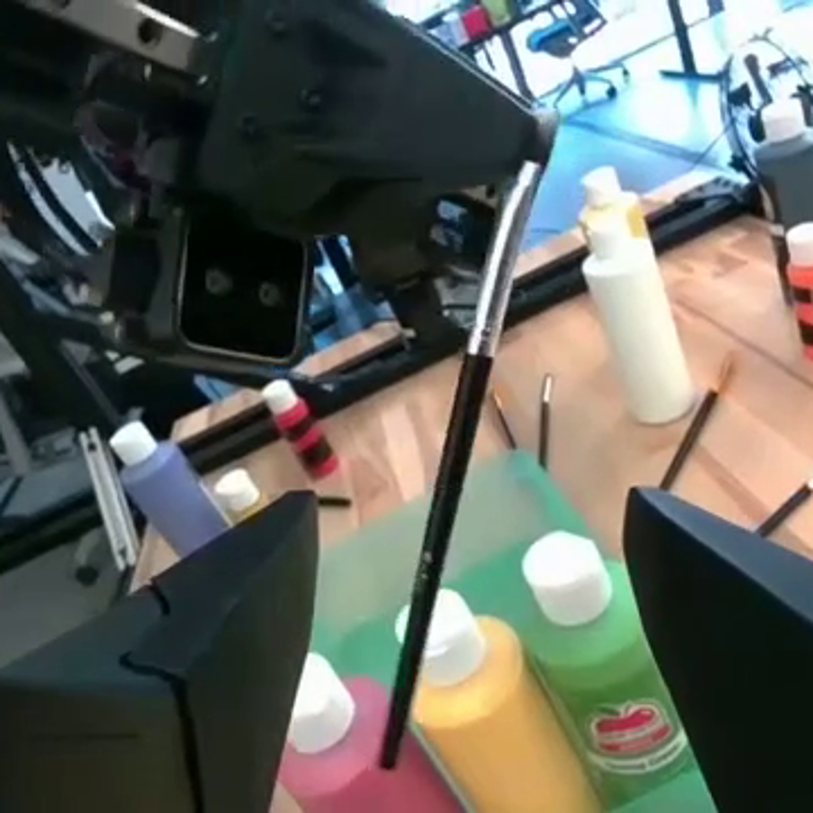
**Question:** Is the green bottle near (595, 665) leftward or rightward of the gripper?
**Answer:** right

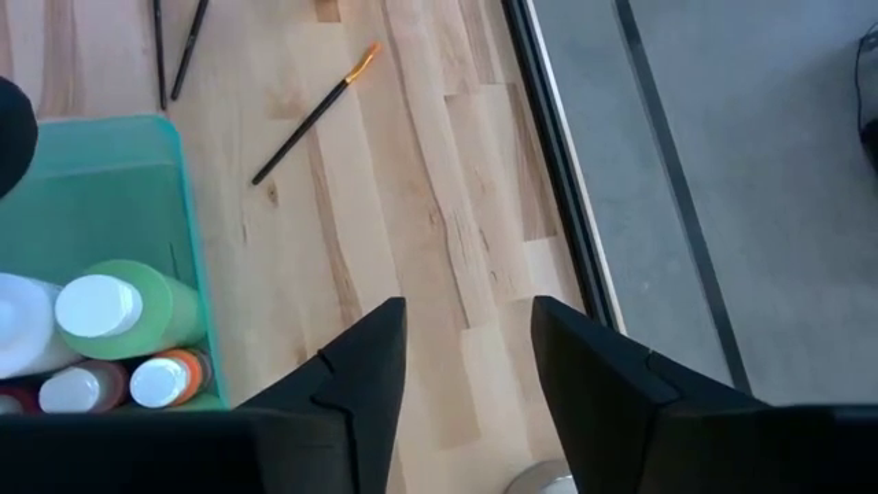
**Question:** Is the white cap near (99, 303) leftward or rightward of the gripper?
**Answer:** left

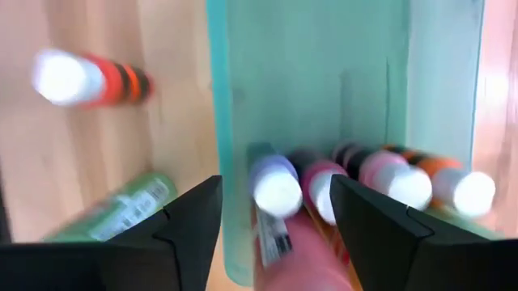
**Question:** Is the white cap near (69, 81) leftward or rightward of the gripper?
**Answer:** left

